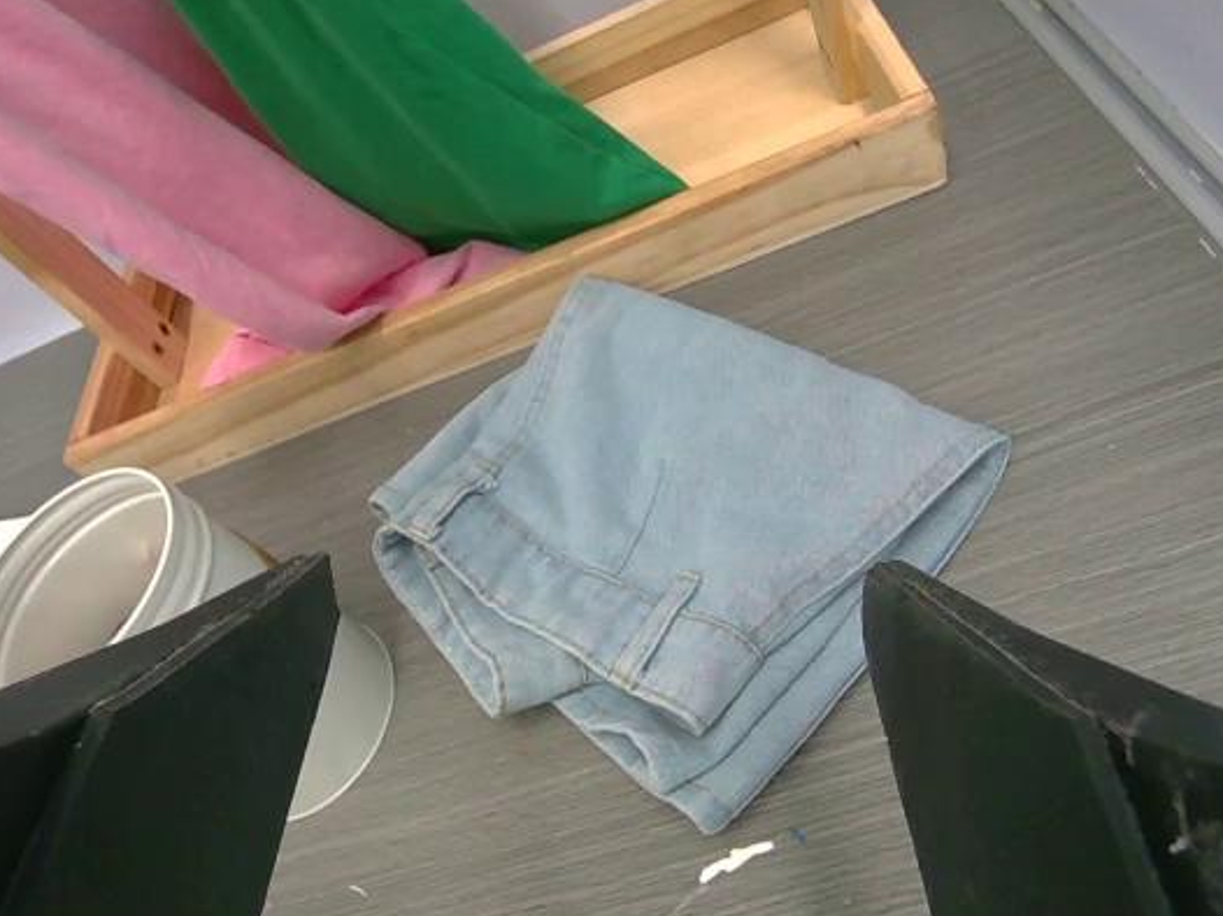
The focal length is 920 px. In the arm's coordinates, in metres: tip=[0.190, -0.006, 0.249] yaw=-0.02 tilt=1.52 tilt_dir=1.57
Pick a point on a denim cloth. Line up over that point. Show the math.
Denim cloth: at (633, 540)
Where the gripper would land: (848, 890)
Gap right in the picture ≈ -0.073 m
Gap up in the picture ≈ 0.156 m
Picture right, in the arm's axes = (cos(yaw), sin(yaw)) = (cos(-0.02), sin(-0.02)) = (1.000, -0.020)
Picture up, in the arm's axes = (-sin(yaw), cos(yaw)) = (0.020, 1.000)
Move = gap right × picture right + gap up × picture up = -0.073 × (1.000, -0.020) + 0.156 × (0.020, 1.000) = (-0.070, 0.157) m
New position = tip + move = (0.190, -0.006) + (-0.070, 0.157) = (0.120, 0.151) m
Length of the move = √((-0.070)² + 0.157²) = 0.172 m
Lined up already (within 0.02 m)? 0.172 ≥ 0.02, so no
